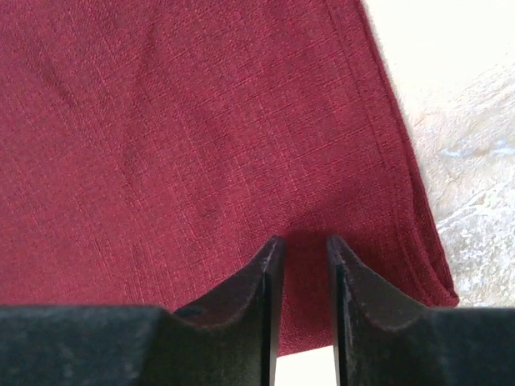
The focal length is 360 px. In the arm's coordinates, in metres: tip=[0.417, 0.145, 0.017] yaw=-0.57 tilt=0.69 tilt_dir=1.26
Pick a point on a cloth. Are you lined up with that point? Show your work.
Cloth: at (177, 128)
Where the gripper would land if it went straight down: (305, 241)
Gap right in the picture: about -0.054 m
Gap up in the picture: about 0.046 m
Picture right, in the arm's axes = (cos(yaw), sin(yaw)) = (cos(-0.57), sin(-0.57)) = (0.842, -0.540)
Picture up, in the arm's axes = (-sin(yaw), cos(yaw)) = (0.540, 0.842)
Move = gap right * picture right + gap up * picture up = -0.054 * (0.842, -0.540) + 0.046 * (0.540, 0.842) = (-0.021, 0.068) m
New position = tip + move = (0.417, 0.145) + (-0.021, 0.068) = (0.396, 0.213) m
Length of the move = sqrt((-0.021)^2 + 0.068^2) = 0.071 m
Lined up (within 0.02 m)? 0.071 >= 0.02, so no
